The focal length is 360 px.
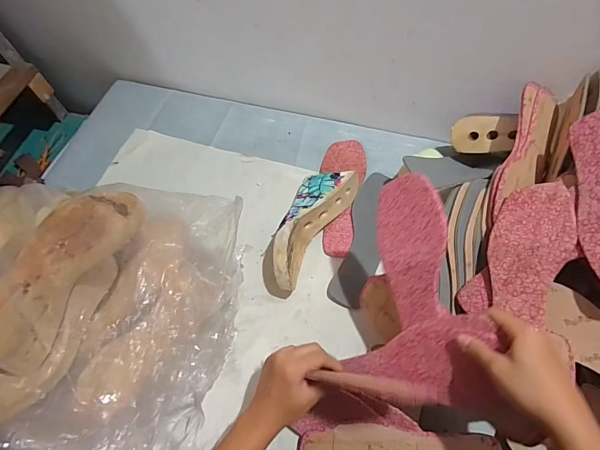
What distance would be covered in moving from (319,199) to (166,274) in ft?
0.842

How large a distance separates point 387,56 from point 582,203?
1.199 ft

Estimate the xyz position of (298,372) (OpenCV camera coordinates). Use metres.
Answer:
(-0.001, 0.164, 0.400)

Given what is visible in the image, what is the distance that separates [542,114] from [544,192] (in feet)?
0.550

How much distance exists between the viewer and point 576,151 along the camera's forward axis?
447 mm

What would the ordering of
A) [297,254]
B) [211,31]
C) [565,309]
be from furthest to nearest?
[211,31]
[297,254]
[565,309]

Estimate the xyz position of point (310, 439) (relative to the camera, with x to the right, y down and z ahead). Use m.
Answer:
(0.013, 0.273, 0.458)

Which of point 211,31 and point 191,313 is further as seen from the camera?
point 211,31

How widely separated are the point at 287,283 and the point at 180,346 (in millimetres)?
171

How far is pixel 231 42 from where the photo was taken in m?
0.782

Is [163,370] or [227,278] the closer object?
[163,370]

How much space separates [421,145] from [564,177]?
0.915 feet

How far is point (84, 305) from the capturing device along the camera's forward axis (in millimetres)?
433

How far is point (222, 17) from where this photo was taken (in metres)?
0.753

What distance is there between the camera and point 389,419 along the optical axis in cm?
44.4

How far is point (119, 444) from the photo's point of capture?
308mm

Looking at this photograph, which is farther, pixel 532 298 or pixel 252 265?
pixel 252 265

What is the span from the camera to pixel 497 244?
45.9cm

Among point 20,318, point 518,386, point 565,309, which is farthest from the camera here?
point 565,309

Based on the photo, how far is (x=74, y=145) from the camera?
739 mm

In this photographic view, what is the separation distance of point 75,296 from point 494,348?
45.4 cm

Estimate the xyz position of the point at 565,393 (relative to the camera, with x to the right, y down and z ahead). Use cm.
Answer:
(22.7, 14.4, 30.4)

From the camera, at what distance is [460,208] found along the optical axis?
1.644ft
